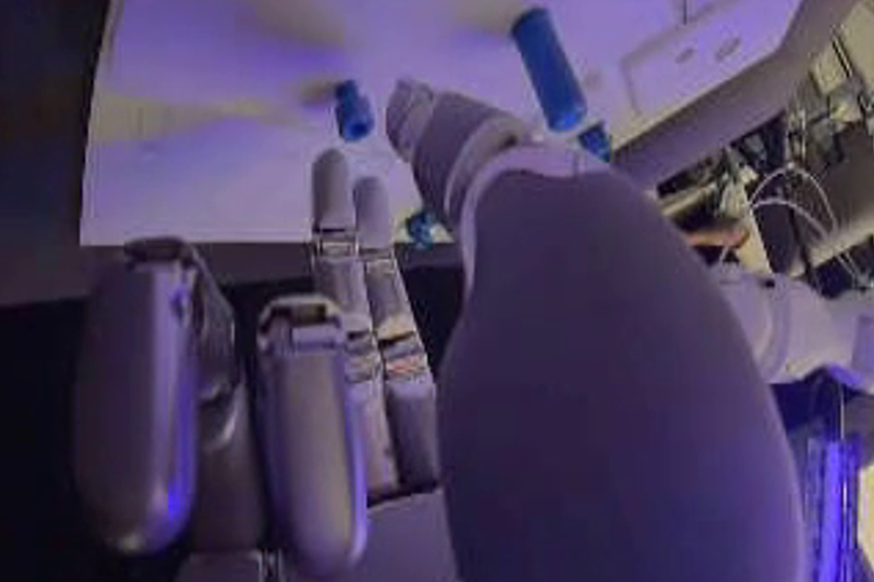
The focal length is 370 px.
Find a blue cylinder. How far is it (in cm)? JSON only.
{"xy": [561, 100], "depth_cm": 12.2}
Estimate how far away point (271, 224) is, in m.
0.211
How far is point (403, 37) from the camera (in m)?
0.132
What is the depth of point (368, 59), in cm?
13.5
